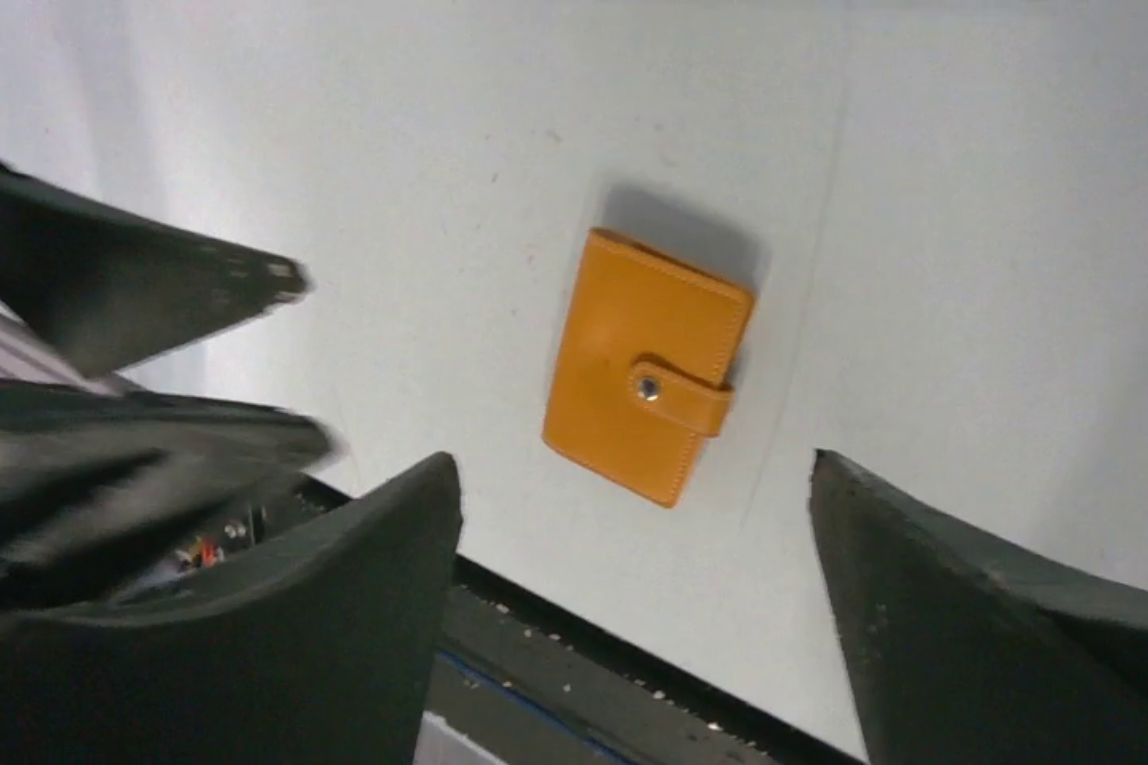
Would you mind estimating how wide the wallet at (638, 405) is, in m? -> 0.080 meters
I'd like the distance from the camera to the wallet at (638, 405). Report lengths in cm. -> 29.2 centimeters
